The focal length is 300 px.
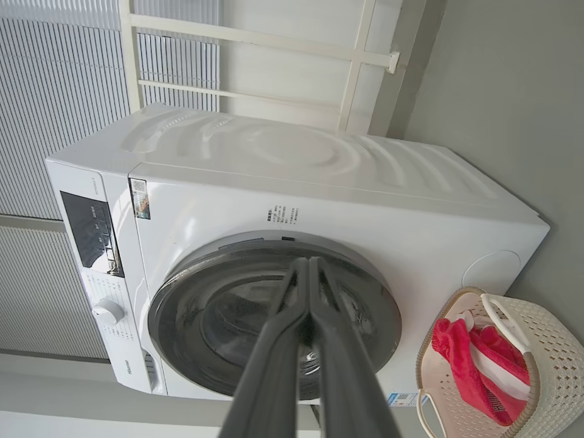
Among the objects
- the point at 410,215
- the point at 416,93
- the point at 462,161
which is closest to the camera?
the point at 410,215

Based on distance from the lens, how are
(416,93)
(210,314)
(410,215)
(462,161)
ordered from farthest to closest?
(416,93)
(462,161)
(210,314)
(410,215)

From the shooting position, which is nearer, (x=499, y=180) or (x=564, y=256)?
(x=564, y=256)

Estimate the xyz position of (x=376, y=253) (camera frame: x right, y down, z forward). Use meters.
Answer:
(0.142, 0.060, 0.502)

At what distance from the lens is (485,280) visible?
1.746 feet

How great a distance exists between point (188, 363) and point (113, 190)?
1.217 feet

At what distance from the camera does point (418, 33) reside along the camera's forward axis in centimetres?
104.5

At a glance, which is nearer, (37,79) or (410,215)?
(410,215)

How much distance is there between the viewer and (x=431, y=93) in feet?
3.414

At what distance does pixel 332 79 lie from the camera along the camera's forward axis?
1.279 metres

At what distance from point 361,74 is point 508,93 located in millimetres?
708

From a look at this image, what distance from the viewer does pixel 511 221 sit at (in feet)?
1.585

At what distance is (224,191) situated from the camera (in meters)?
0.446

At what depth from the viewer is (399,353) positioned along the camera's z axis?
0.627 metres

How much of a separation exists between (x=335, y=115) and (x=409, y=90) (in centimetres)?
32.9

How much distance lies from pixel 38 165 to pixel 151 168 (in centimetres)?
134.0

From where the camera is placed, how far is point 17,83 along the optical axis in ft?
4.036

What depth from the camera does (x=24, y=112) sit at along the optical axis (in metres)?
1.271

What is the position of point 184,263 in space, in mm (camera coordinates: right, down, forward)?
(-176, 73, 485)

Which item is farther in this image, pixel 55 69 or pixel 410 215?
pixel 55 69

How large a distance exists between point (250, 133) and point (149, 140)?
0.220m

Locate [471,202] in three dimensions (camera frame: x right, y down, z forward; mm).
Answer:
(320, -29, 527)

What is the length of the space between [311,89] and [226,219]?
101.2cm
